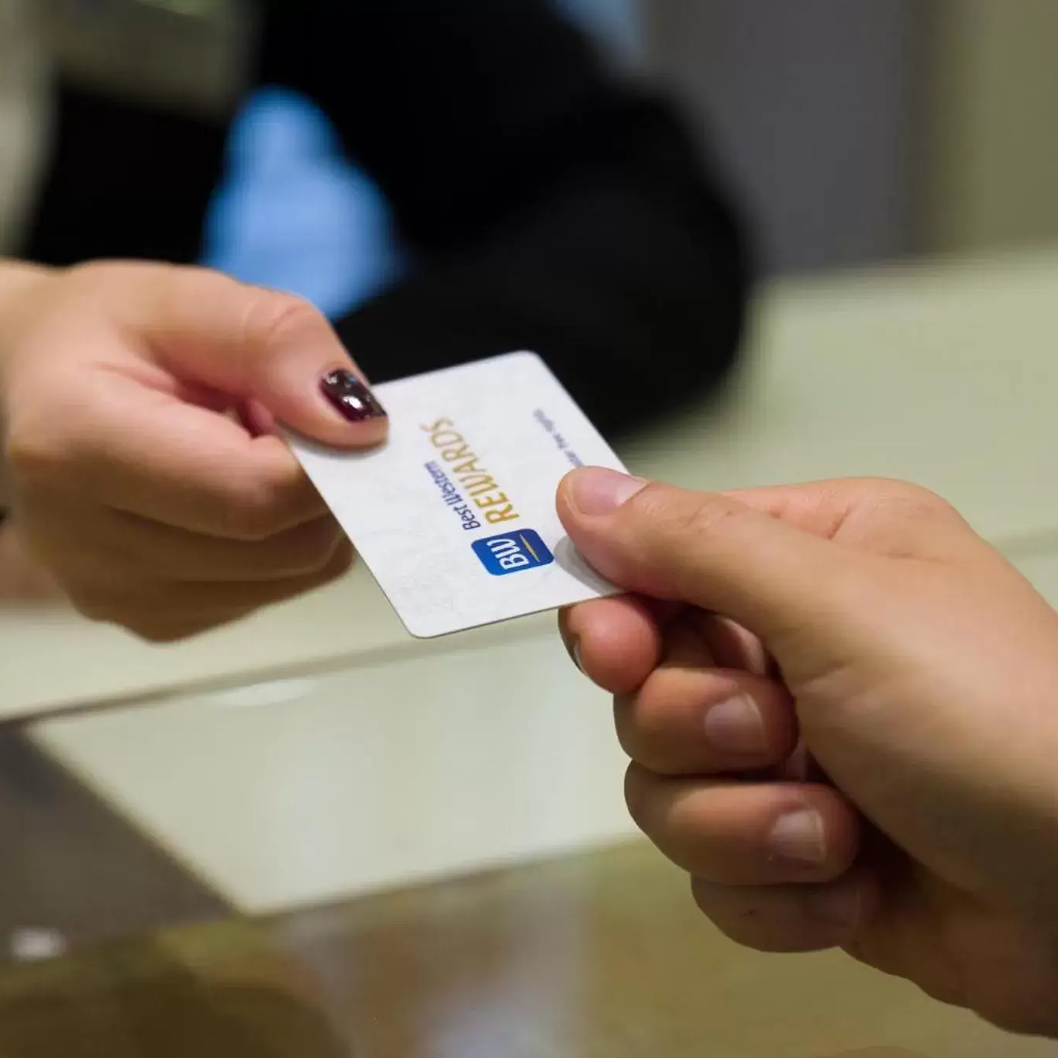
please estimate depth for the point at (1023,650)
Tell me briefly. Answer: 48.0 cm, roughly.
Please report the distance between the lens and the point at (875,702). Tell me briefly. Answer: The camera is 47.5 cm from the point at (875,702).
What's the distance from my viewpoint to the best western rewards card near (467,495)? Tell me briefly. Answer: Its depth is about 52.5 cm.
